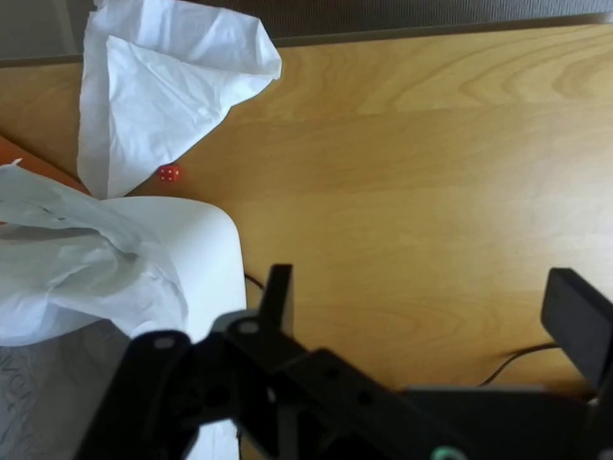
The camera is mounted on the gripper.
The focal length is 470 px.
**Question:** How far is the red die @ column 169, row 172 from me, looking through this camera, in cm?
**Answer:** Approximately 48 cm.

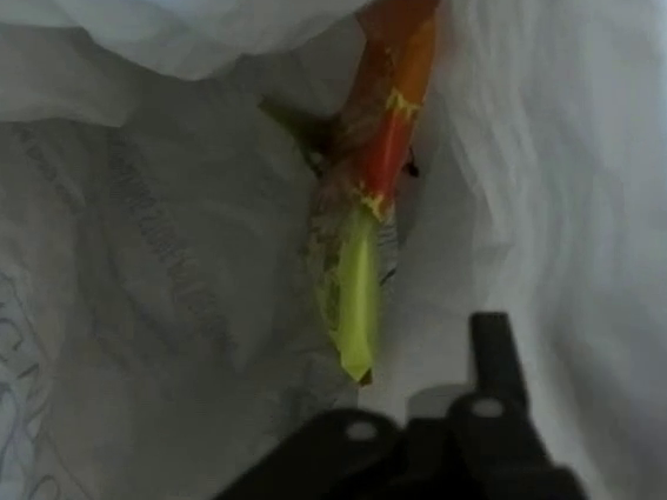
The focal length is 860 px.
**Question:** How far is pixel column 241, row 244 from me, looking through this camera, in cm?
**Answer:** Approximately 39 cm.

